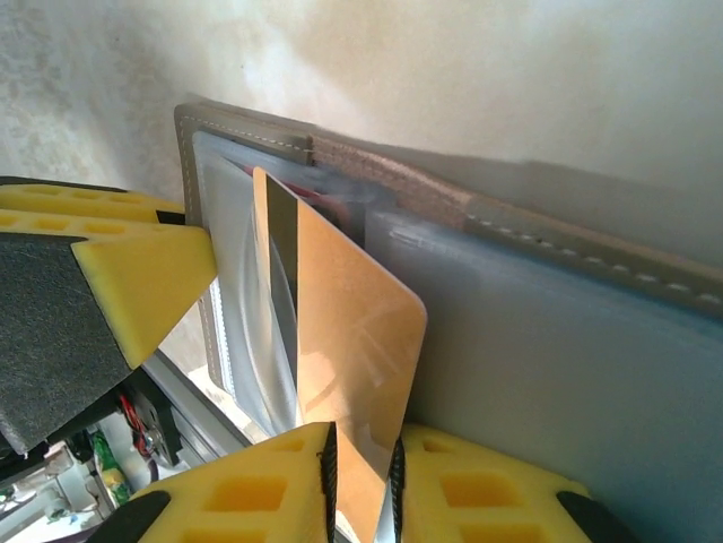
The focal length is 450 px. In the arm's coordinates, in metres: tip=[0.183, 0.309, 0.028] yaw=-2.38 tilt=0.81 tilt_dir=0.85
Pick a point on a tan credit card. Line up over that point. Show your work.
Tan credit card: pixel (346, 327)
Spot straight below the gripper: (367, 442)
Gap right in the image ≈ -0.010 m
Gap up in the image ≈ 0.023 m
Image right, in the arm's axes = (cos(yaw), sin(yaw)) = (cos(-2.38), sin(-2.38)) = (-0.724, -0.690)
Image up, in the arm's axes = (-sin(yaw), cos(yaw)) = (0.690, -0.724)
Move = gap right · image right + gap up · image up = -0.010 · (-0.724, -0.690) + 0.023 · (0.690, -0.724) = (0.023, -0.010) m
Target = tip + move = (0.183, 0.309) + (0.023, -0.010) = (0.206, 0.299) m
Distance to move = √(0.023² + (-0.010)²) = 0.025 m
Lined up before the move (within 0.02 m)? 0.025 ≥ 0.02, so no
